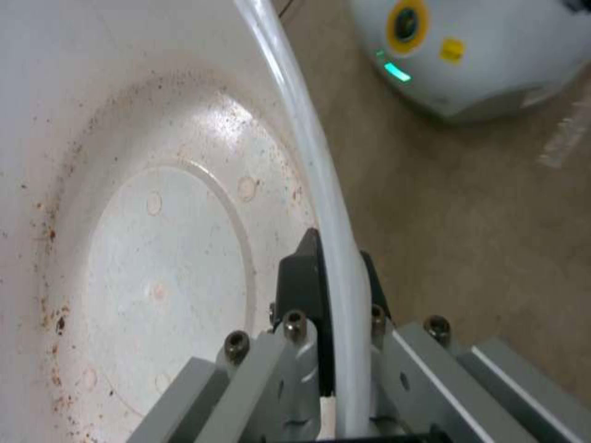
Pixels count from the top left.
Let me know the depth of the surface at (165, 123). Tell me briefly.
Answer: The surface at (165, 123) appears at a camera distance of 186mm.
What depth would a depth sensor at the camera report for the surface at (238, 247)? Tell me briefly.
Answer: The surface at (238, 247) lies at roughly 173mm from the camera.
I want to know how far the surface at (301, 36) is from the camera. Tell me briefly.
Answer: Measured from the camera, the surface at (301, 36) is 976mm away.
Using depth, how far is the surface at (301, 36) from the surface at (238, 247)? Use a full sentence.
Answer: The segment joining the surface at (301, 36) and the surface at (238, 247) has a length of 931mm.
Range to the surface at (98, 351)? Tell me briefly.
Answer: The camera is separated from the surface at (98, 351) by 190mm.
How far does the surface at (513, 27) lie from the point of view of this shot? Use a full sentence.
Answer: The range from the camera to the surface at (513, 27) is 517mm.
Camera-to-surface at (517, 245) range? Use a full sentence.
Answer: The surface at (517, 245) has a depth from the camera of 727mm.
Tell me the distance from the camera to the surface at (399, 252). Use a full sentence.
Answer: The picture puts the surface at (399, 252) at a depth of 869mm.
